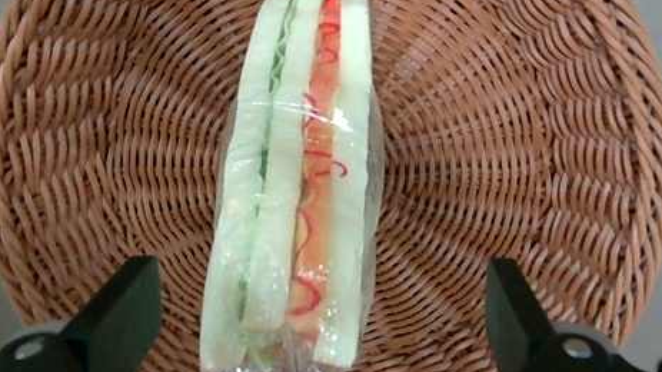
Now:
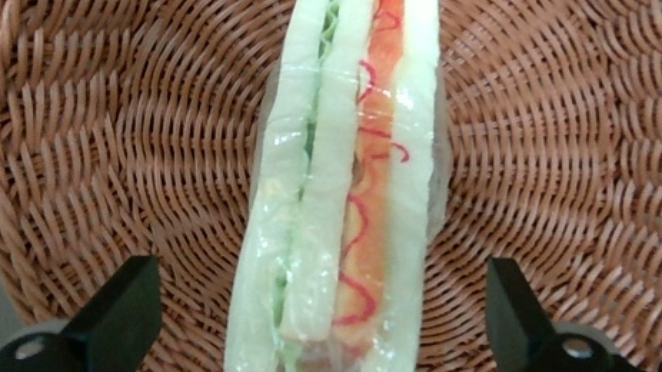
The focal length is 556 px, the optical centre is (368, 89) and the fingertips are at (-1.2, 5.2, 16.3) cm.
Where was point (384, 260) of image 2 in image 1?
[326, 259]
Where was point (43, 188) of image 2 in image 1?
[45, 223]
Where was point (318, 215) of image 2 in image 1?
[269, 227]
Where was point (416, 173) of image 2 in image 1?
[353, 185]
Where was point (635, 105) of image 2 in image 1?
[560, 106]
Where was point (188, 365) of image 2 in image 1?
[187, 371]
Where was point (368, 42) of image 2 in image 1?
[310, 76]
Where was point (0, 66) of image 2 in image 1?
out of view
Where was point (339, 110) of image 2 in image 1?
[287, 137]
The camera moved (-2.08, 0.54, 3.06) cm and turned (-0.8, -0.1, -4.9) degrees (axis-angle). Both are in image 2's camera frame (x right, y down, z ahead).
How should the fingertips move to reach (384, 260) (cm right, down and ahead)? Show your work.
Match in image 1: (326, 259)
Lens distortion: small
Without the rotation = (326, 259) rotated by (0.8, 0.1, 4.9) degrees = (313, 246)
Shift in x = 313 − 384 = -71 px
Pixels from centre = 313 − 368 = -55 px
Depth = (focal length × move right − pixels from centre × move ahead) / shift = (556 × (-2.08) − (-55) × 3.06) / (-71) = (-1156.48 − (-168.3)) / (-71) = -988.18 / (-71) = 13.9 cm
Right of the camera = (x − centre x) × depth / focal length = (384 − 368) × 13.9 / 556 = 0.4 cm
Down from the camera = (y − centre y) × depth / focal length = (260 − 89) × 13.9 / 556 = 4.3 cm
From the fingertips = (right, down, depth) − fingertips = (0.4, 4.3, 13.9) − (-1.2, 5.2, 16.3) = (1.6, -0.9, -2.4) cm
Between the fingers? maybe
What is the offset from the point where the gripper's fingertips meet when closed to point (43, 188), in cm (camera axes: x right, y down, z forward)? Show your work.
Match in image 1: (45, 223)
Lens distortion: small
Without the rotation = (45, 223) rotated by (0.8, 0.1, 4.9) degrees = (37, 187)
Shift in x = 37 − 43 = -6 px, too small to triangulate
Depth by eye ≈ 22.4 cm
Right of the camera = (x − centre x) × depth / focal length = (43 − 368) × 22.4 / 556 = -13.1 cm
Down from the camera = (y − centre y) × depth / focal length = (188 − 89) × 22.4 / 556 = 4.0 cm
From the fingertips = (right, down, depth) − fingertips = (-13.1, 4.0, 22.4) − (-1.2, 5.2, 16.3) = (-11.9, -1.2, 6.1) cm
Between the fingers? no
